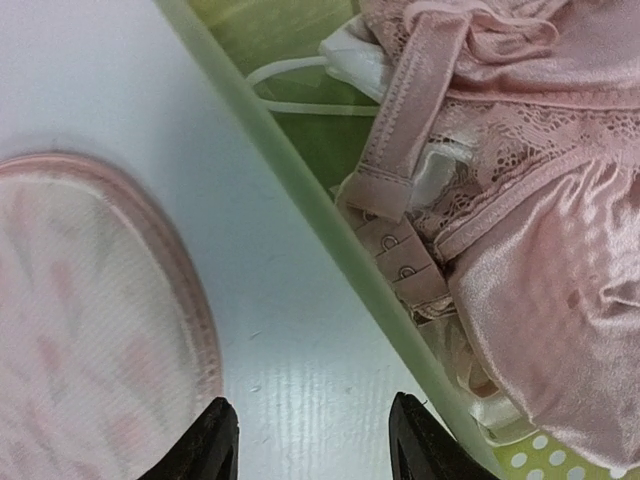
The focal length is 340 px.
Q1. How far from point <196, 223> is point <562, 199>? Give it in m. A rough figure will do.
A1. 0.14

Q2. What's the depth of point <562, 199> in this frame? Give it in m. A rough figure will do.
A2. 0.10

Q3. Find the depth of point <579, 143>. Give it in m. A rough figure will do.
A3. 0.10

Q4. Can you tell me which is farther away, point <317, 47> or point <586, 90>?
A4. point <317, 47>

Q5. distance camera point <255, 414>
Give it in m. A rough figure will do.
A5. 0.14

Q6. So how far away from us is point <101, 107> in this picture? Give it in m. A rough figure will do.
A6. 0.14

